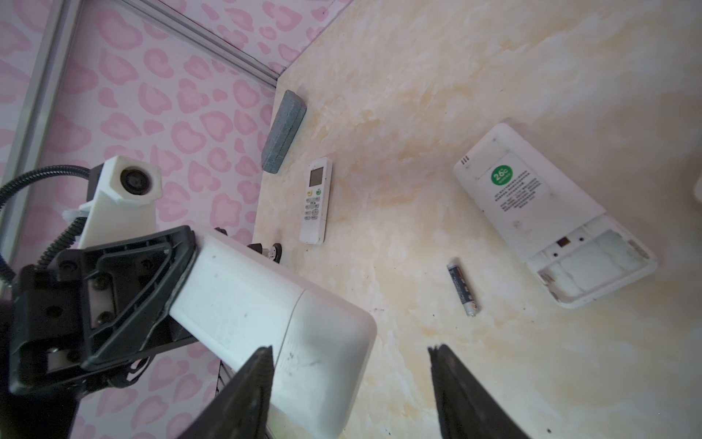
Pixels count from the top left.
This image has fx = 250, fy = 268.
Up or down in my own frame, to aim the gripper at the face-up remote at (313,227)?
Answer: down
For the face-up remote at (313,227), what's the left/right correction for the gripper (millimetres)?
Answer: left: 52 mm
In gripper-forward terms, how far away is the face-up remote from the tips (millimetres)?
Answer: 277 mm
